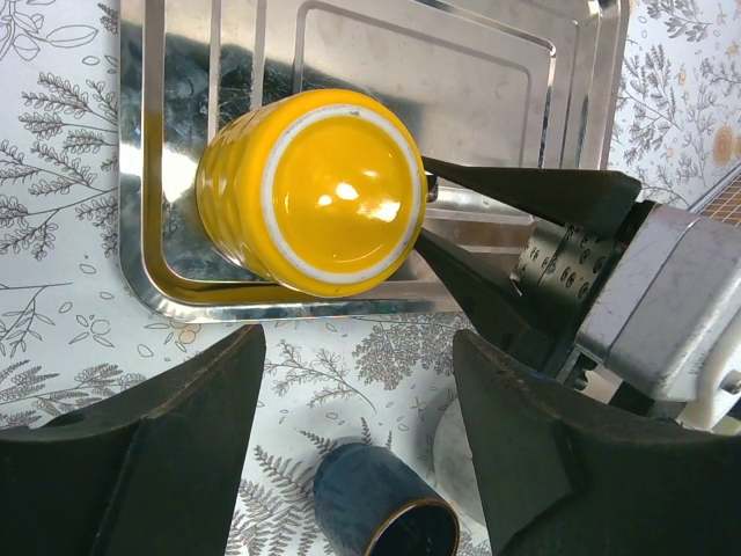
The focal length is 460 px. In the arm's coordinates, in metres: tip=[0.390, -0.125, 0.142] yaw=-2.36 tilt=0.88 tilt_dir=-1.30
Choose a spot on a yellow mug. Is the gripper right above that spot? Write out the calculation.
Yellow mug: pixel (313, 184)
Going straight down, the gripper lands at: (252, 288)
Gap right in the picture: about 0.000 m
Gap up in the picture: about 0.051 m
Picture right, in the arm's axes = (cos(yaw), sin(yaw)) = (cos(-2.36), sin(-2.36)) = (-0.710, -0.704)
Picture up, in the arm's axes = (-sin(yaw), cos(yaw)) = (0.704, -0.710)
Move = gap right * picture right + gap up * picture up = 0.000 * (-0.710, -0.704) + 0.051 * (0.704, -0.710) = (0.036, -0.036) m
Goal = tip + move = (0.390, -0.125) + (0.036, -0.036) = (0.426, -0.161) m
Length of the move = sqrt(0.036^2 + (-0.036)^2) = 0.051 m
Lined up (within 0.02 m)? 0.051 >= 0.02, so no
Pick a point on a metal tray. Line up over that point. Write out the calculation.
Metal tray: pixel (503, 81)
Going straight down, the gripper lands at: (252, 288)
Gap right in the picture: about 0.178 m
Gap up in the picture: about 0.133 m
Picture right, in the arm's axes = (cos(yaw), sin(yaw)) = (cos(-2.36), sin(-2.36)) = (-0.710, -0.704)
Picture up, in the arm's axes = (-sin(yaw), cos(yaw)) = (0.704, -0.710)
Move = gap right * picture right + gap up * picture up = 0.178 * (-0.710, -0.704) + 0.133 * (0.704, -0.710) = (-0.033, -0.220) m
Goal = tip + move = (0.390, -0.125) + (-0.033, -0.220) = (0.357, -0.345) m
Length of the move = sqrt((-0.033)^2 + (-0.220)^2) = 0.222 m
Already lined up (within 0.02 m)? 0.222 >= 0.02, so no
